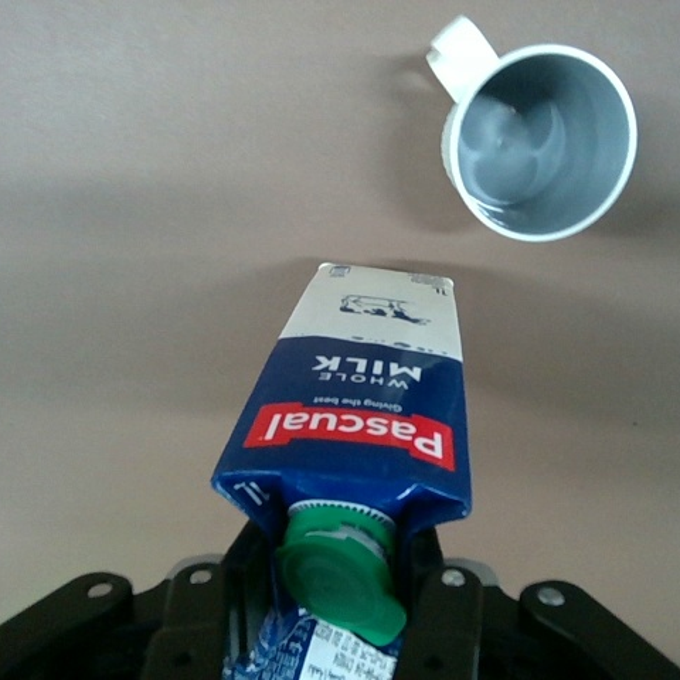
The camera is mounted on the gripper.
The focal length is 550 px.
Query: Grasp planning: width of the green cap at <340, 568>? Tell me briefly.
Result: Measured across, the green cap at <340, 568> comes to 0.029 m.
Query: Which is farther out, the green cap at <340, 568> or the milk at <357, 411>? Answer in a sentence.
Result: Between the green cap at <340, 568> and the milk at <357, 411>, the greater distance from the camera belongs to the milk.
